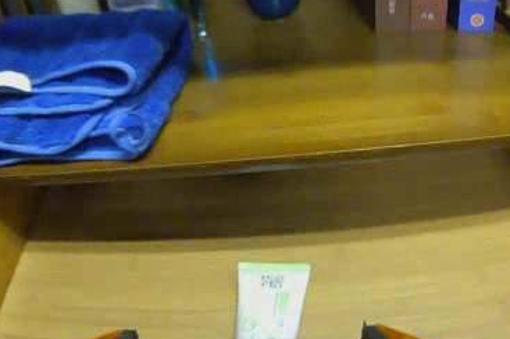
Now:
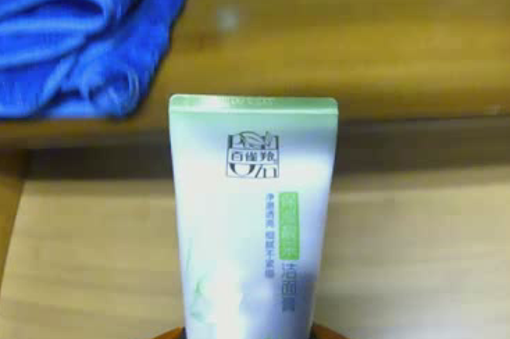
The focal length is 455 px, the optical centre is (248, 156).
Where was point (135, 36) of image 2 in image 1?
[146, 106]
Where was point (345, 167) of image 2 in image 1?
[302, 226]
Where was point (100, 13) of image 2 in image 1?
[126, 81]
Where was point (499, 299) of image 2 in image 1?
[444, 318]
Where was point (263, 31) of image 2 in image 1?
[239, 108]
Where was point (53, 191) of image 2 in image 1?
[51, 248]
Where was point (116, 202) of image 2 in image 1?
[106, 257]
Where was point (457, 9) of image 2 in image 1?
[381, 89]
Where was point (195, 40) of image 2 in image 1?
[187, 114]
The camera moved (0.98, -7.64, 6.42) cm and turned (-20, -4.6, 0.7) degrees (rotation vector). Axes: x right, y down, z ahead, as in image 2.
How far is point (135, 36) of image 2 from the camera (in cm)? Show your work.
In image 1: (146, 106)
Lens distortion: too large to triangulate
Estimated depth ≈ 22.3 cm
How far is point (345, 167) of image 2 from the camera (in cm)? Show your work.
In image 1: (302, 226)
Lens distortion: too large to triangulate
Estimated depth ≈ 30.6 cm
